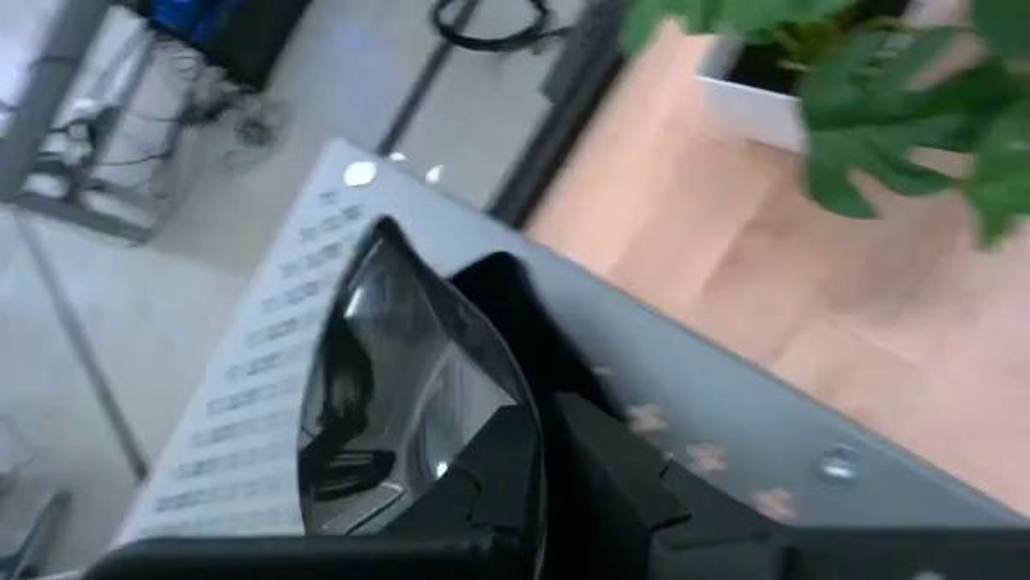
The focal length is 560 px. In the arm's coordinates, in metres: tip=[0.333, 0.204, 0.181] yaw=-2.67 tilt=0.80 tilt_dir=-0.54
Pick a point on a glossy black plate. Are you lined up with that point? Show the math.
Glossy black plate: pixel (388, 386)
Going straight down, the gripper lands at: (699, 456)
Gap right in the image ≈ -0.041 m
Gap up in the image ≈ 0.010 m
Image right, in the arm's axes = (cos(yaw), sin(yaw)) = (cos(-2.67), sin(-2.67)) = (-0.891, -0.454)
Image up, in the arm's axes = (-sin(yaw), cos(yaw)) = (0.454, -0.891)
Move = gap right * image right + gap up * image up = -0.041 * (-0.891, -0.454) + 0.010 * (0.454, -0.891) = (0.041, 0.010) m
Target = tip + move = (0.333, 0.204) + (0.041, 0.010) = (0.374, 0.214) m
Length of the move = sqrt(0.041^2 + 0.010^2) = 0.042 m
Lined up (within 0.02 m)? 0.042 >= 0.02, so no
